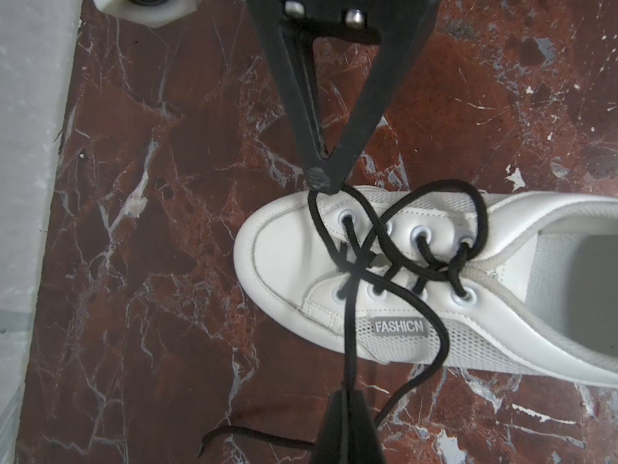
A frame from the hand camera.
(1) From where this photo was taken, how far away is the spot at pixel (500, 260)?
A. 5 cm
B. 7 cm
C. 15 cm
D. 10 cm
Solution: D
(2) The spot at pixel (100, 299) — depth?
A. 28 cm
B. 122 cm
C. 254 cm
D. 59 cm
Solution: A
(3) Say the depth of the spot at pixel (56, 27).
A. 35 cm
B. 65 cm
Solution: A
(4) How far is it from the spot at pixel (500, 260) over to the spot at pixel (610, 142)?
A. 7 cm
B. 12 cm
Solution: B
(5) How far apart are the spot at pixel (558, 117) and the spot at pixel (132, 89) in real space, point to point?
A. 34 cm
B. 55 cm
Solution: A
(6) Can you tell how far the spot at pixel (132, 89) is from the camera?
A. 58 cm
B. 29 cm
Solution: B
